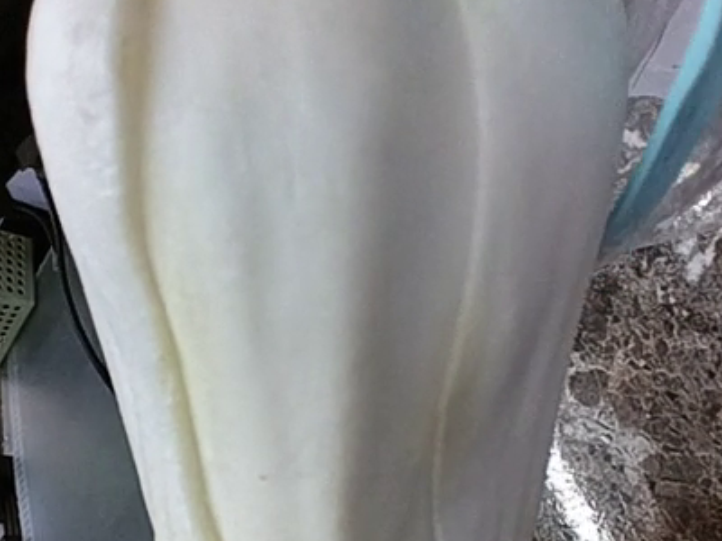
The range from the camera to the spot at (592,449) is 225 millimetres.
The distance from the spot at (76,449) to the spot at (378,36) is 591 millimetres.
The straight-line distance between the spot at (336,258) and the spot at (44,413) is 683 millimetres.
